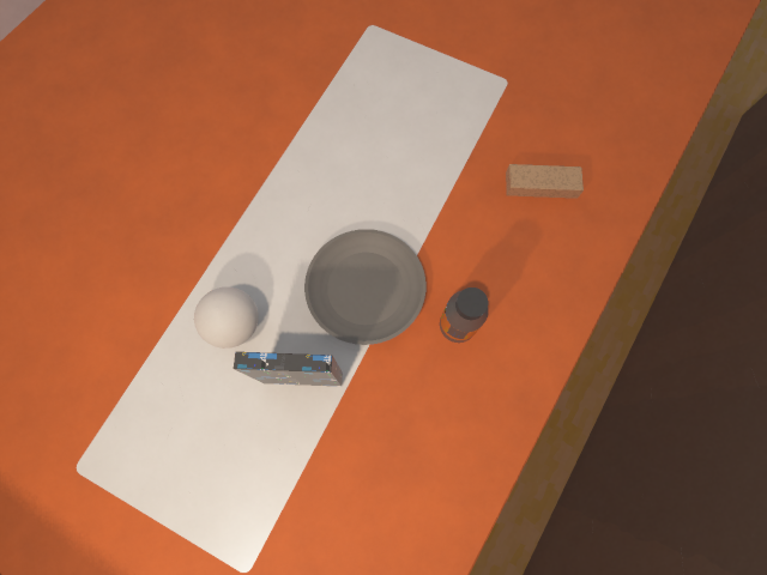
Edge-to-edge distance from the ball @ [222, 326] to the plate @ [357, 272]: 5 cm
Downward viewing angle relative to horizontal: 72°
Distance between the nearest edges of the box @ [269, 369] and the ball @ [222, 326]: 3 cm
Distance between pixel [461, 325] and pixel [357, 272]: 15 cm
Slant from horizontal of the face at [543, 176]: 0°
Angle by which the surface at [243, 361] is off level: 0°
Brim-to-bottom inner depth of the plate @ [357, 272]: 1 cm
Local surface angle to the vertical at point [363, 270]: 90°
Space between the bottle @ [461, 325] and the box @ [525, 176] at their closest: 16 cm
